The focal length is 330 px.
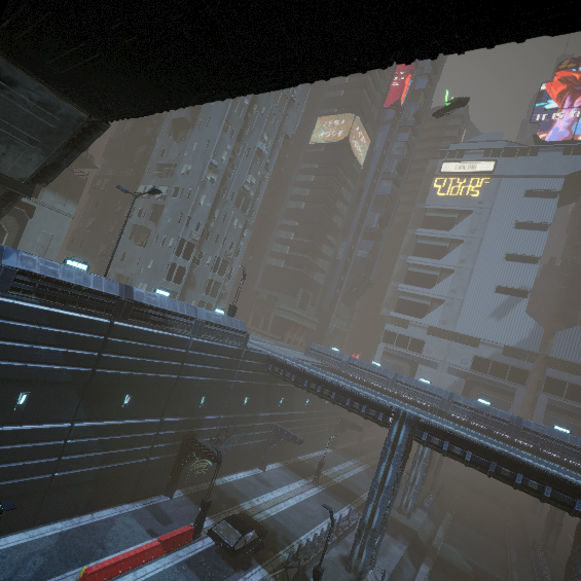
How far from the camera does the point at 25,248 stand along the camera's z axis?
29.8 metres

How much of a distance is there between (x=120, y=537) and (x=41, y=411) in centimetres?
903

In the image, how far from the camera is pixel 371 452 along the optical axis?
177ft

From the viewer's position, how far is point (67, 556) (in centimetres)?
1590

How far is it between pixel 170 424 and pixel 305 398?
64.9 feet

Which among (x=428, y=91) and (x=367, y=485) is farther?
(x=428, y=91)

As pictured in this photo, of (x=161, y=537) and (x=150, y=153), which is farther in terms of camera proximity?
(x=150, y=153)

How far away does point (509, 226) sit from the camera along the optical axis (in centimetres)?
6064

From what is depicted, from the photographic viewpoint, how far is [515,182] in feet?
204

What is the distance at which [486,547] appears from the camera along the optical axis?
1452 inches

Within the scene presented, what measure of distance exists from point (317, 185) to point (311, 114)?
15846 mm

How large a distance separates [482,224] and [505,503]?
4728 cm

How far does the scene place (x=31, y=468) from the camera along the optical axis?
1605cm

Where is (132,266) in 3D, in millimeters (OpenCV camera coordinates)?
(-20771, -3019, 42319)

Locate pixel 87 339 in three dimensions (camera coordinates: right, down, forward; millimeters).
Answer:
(-10928, 2683, 17159)

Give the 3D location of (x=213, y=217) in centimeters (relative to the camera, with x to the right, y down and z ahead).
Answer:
(-996, -927, 4218)

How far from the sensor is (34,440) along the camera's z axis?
627 inches

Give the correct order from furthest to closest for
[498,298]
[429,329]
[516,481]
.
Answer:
[429,329]
[498,298]
[516,481]

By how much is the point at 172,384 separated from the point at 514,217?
64.2 metres

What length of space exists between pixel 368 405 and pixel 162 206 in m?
32.8

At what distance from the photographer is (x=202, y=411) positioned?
83.8 ft

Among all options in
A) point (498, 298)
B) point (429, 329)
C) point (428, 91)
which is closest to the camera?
point (498, 298)

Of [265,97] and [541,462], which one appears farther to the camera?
[265,97]
